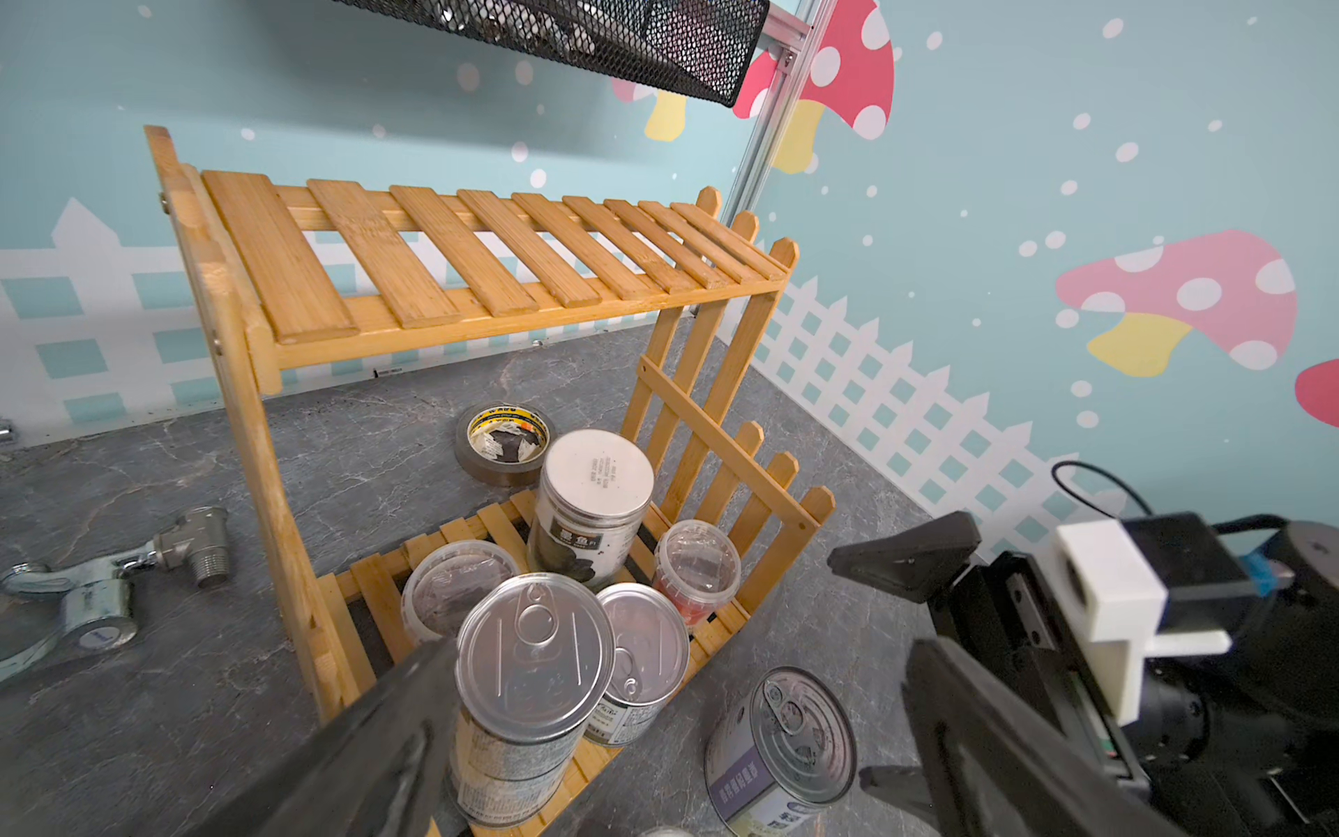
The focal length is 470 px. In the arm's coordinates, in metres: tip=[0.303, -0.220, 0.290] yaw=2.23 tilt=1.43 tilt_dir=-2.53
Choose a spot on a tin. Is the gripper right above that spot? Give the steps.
Tin: at (786, 748)
Going straight down, the gripper lands: below the image
Gap right in the image ≈ 0.132 m
Gap up in the image ≈ 0.072 m
Image right, in the arm's axes = (cos(yaw), sin(yaw)) = (cos(2.23), sin(2.23)) = (-0.612, 0.790)
Image up, in the arm's axes = (-sin(yaw), cos(yaw)) = (-0.790, -0.612)
Move = gap right × image right + gap up × image up = 0.132 × (-0.612, 0.790) + 0.072 × (-0.790, -0.612) = (-0.138, 0.060) m
Goal = tip + move = (0.303, -0.220) + (-0.138, 0.060) = (0.165, -0.160) m
Distance to move = √((-0.138)² + 0.060²) = 0.150 m
Lined up (within 0.02 m)? 0.150 ≥ 0.02, so no
